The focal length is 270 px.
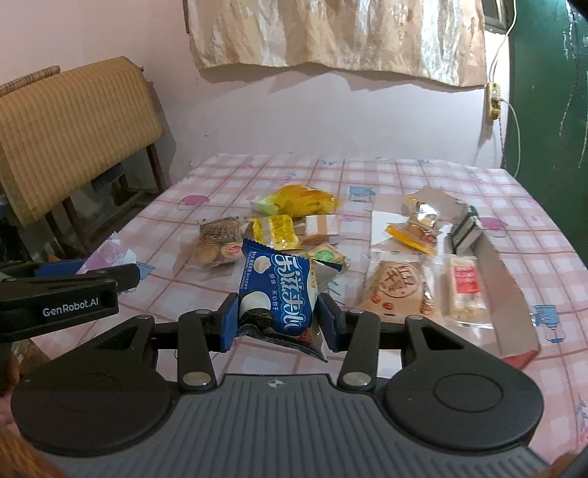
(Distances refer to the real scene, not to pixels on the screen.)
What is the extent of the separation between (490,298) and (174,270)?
43.8 centimetres

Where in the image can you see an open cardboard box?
(507,294)

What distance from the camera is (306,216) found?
1.456 ft

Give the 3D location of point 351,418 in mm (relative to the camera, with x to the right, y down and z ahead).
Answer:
(14, 37, 43)

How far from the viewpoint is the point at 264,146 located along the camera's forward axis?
1.212 meters

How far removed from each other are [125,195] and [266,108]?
1.029 metres

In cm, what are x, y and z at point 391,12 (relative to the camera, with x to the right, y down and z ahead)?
(42.2, -81.7, 69.6)

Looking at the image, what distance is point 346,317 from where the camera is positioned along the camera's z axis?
9.7 cm

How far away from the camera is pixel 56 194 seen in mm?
697

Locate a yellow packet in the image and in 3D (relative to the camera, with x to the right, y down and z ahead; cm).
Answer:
(276, 231), at (-0.3, 0.0, 40.9)

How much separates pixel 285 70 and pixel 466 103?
2.536 feet

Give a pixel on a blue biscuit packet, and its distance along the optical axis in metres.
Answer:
(279,294), 0.129 metres

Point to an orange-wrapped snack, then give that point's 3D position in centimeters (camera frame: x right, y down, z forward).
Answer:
(415, 227), at (20.6, -0.5, 36.9)

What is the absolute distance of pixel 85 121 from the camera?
0.748 metres

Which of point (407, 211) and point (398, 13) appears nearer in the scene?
point (407, 211)

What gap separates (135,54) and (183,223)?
1219 mm

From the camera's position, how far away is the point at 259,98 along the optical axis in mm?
1081

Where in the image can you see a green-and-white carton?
(467, 229)

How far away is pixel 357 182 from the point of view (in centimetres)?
54.6

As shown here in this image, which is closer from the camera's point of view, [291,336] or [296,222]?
[291,336]

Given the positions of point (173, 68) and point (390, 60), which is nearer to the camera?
point (390, 60)

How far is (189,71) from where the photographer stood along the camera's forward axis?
106.8cm

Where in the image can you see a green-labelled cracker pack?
(325, 255)
